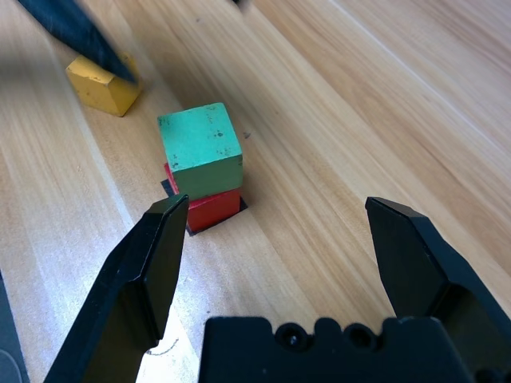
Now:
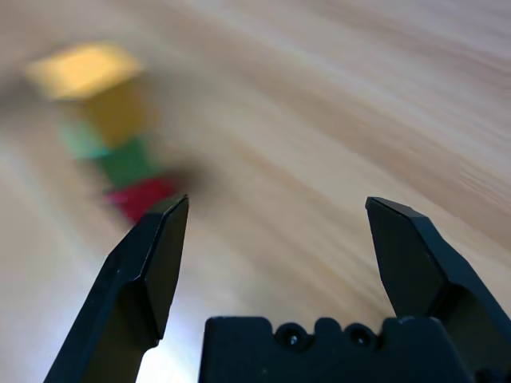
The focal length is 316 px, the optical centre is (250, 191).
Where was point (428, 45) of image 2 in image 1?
out of view
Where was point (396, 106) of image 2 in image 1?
[488, 146]
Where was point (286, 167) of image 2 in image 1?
[352, 192]
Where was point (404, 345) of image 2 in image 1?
on the gripper
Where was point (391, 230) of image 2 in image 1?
on the gripper
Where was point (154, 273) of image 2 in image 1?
on the gripper
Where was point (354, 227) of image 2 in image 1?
hidden
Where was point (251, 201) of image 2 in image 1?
[309, 222]
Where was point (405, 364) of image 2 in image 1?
on the gripper
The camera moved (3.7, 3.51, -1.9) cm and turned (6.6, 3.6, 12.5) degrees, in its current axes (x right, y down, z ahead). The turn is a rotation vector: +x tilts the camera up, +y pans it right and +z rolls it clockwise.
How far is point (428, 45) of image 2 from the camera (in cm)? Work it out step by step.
In image 1: out of view, so can't triangulate
Estimated depth ≈ 36.3 cm
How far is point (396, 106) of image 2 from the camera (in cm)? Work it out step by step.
In image 1: (488, 146)
Lens distortion: small
With the camera's turn undone = (488, 146) rotated by (-6.6, -3.6, -12.5) degrees = (444, 138)
Shift in x = 444 − 396 = 48 px
Pixels from centre = 444 − 250 = 194 px
Depth = (focal length × move right − pixels from centre × move ahead) ÷ shift = (316 × 3.7 − 194 × (-1.9)) ÷ 48 = (1169.2 − (-368.6)) ÷ 48 = 1537.8 ÷ 48 = 32.0 cm
